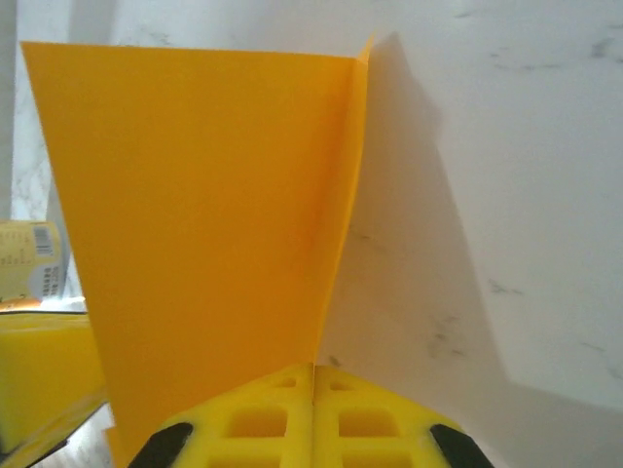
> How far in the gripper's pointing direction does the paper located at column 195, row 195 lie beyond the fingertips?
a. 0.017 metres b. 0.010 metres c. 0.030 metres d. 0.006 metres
c.
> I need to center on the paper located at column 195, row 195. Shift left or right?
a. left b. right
a.
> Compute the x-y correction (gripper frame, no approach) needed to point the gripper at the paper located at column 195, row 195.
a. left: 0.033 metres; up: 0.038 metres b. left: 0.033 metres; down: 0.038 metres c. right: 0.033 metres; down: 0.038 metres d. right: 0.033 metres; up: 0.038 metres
a.
